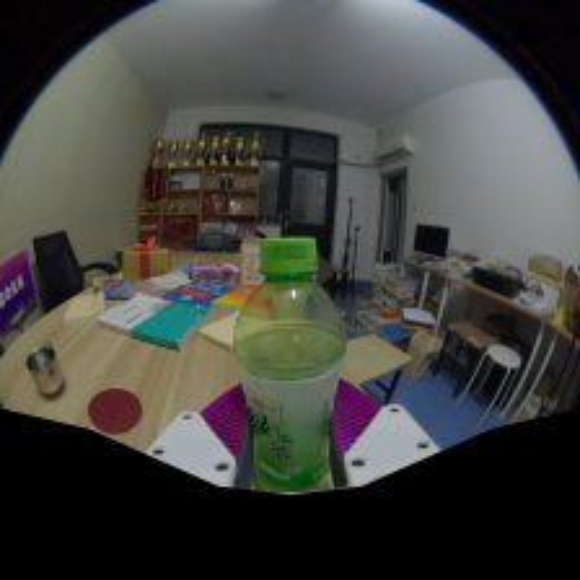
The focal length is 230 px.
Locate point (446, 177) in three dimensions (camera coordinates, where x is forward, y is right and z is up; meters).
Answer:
(1.822, 1.727, 1.239)

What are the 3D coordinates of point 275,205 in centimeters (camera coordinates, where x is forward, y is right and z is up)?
(329.1, -23.9, 126.4)

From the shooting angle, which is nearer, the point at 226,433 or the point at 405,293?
the point at 226,433

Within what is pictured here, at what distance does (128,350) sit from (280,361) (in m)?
0.406

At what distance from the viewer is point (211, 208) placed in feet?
9.821

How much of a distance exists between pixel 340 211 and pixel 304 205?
61.7cm

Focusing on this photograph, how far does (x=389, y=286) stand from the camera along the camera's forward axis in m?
2.127

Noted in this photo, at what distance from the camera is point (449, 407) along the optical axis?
1075 millimetres

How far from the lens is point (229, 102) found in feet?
8.377

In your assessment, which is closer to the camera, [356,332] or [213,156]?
[356,332]

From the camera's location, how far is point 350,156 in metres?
3.298

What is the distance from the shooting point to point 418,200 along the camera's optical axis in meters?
2.440

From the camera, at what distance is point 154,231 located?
9.223ft

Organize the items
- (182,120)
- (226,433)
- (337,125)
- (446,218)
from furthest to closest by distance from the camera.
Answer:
(337,125), (182,120), (446,218), (226,433)

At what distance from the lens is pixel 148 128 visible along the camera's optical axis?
2.084 metres

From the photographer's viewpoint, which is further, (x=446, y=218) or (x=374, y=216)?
(x=374, y=216)

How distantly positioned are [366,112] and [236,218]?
2.813 meters

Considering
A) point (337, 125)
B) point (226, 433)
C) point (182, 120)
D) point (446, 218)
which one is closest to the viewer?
point (226, 433)

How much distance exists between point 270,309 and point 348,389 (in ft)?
0.227

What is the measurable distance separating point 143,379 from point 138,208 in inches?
128.38

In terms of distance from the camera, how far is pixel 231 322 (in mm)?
484

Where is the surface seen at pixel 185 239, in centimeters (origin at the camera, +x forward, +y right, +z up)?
(298.8, -154.8, 71.7)

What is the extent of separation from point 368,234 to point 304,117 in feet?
7.664
